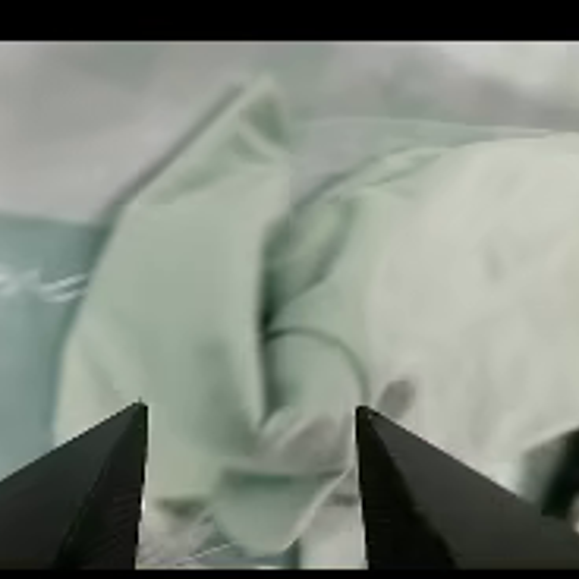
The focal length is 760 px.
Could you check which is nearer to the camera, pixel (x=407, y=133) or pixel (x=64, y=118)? pixel (x=64, y=118)
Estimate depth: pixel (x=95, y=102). 21.4 cm
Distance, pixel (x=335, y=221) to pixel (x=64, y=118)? 14.0 cm
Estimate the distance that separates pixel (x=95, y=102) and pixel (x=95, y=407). 9.9 cm
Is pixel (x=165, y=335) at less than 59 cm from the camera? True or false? true
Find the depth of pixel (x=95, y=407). 24.8 cm
